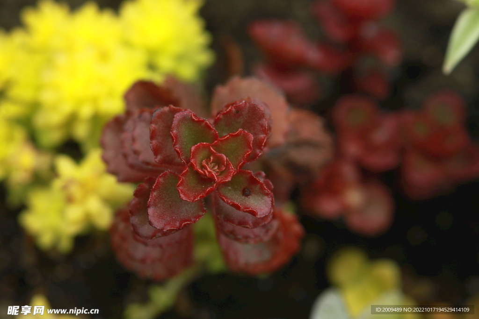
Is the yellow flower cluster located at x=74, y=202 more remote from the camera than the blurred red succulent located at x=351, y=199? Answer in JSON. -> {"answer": false}
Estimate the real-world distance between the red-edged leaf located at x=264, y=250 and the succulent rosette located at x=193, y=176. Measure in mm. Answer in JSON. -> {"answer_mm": 30}
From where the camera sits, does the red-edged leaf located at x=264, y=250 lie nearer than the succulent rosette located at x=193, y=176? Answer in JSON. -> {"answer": false}
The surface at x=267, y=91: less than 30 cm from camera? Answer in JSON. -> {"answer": true}
